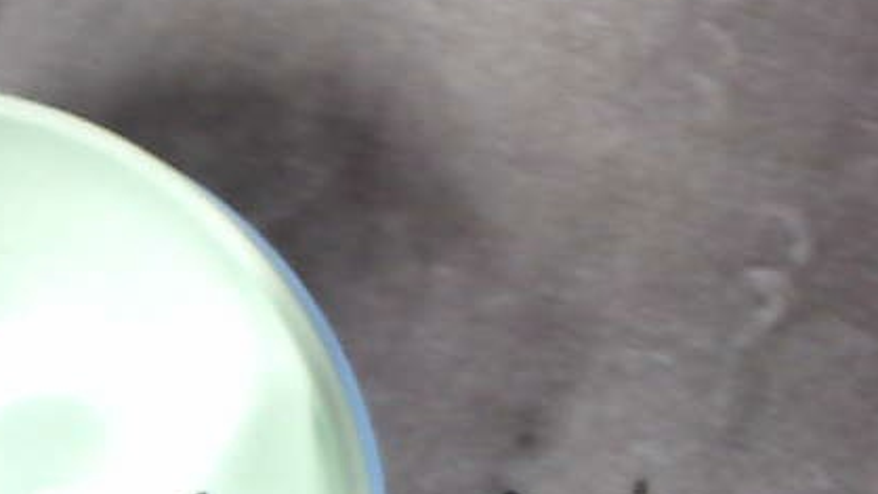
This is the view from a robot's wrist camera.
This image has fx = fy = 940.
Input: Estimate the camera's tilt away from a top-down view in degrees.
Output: 8
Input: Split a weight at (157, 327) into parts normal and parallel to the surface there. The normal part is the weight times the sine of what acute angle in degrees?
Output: 58
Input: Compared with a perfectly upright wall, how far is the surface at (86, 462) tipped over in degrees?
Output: 87
